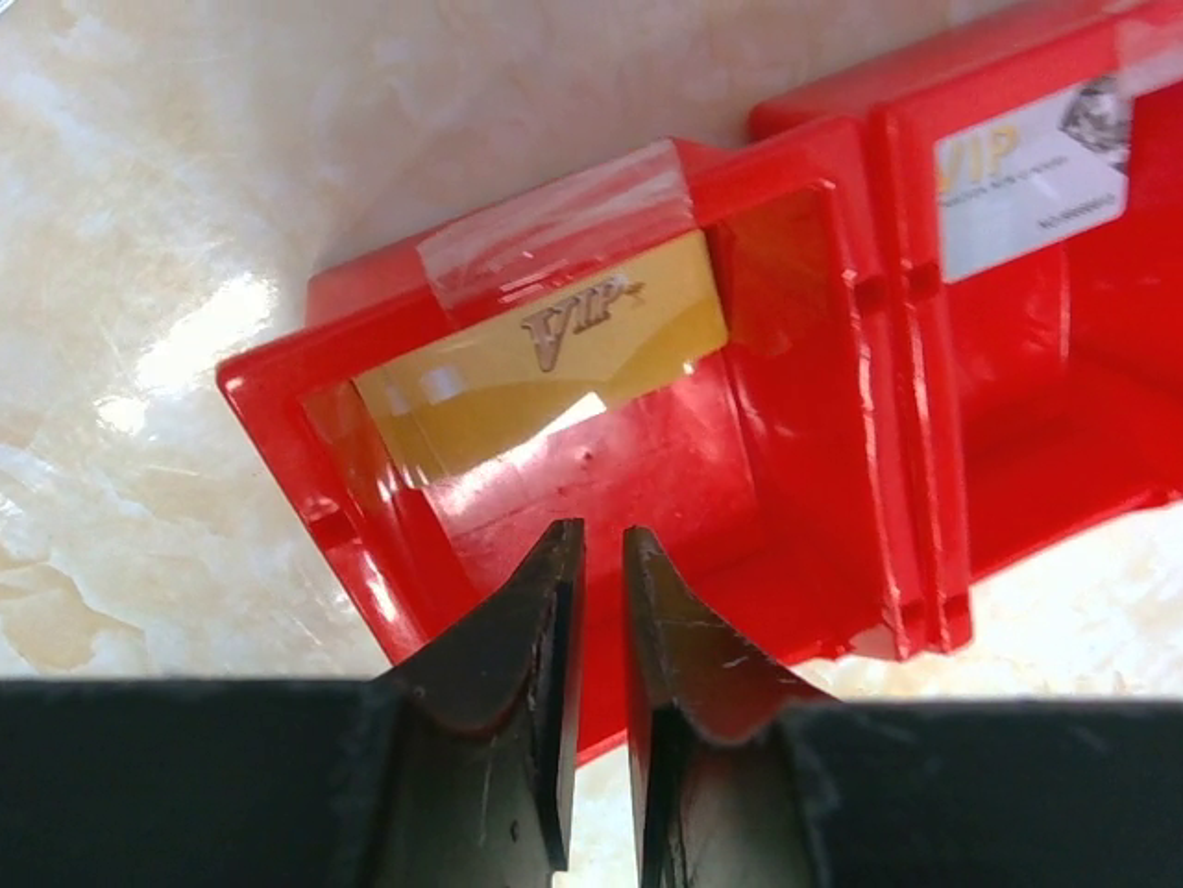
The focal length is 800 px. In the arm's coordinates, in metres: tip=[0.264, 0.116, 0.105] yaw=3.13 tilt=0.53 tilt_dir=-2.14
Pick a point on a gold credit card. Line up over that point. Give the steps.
Gold credit card: pixel (597, 343)
Going straight down, the gripper lands at: (516, 408)
Error right in the image ≈ 0.022 m
Error up in the image ≈ 0.016 m
Image right, in the arm's axes = (cos(yaw), sin(yaw)) = (cos(3.13), sin(3.13)) = (-1.000, 0.012)
Image up, in the arm's axes = (-sin(yaw), cos(yaw)) = (-0.012, -1.000)
Move = error right · image right + error up · image up = 0.022 · (-1.000, 0.012) + 0.016 · (-0.012, -1.000) = (-0.022, -0.016) m
Goal = tip + move = (0.264, 0.116) + (-0.022, -0.016) = (0.242, 0.100) m
Distance to move = √((-0.022)² + (-0.016)²) = 0.027 m
Already lined up (within 0.02 m)? 0.027 ≥ 0.02, so no
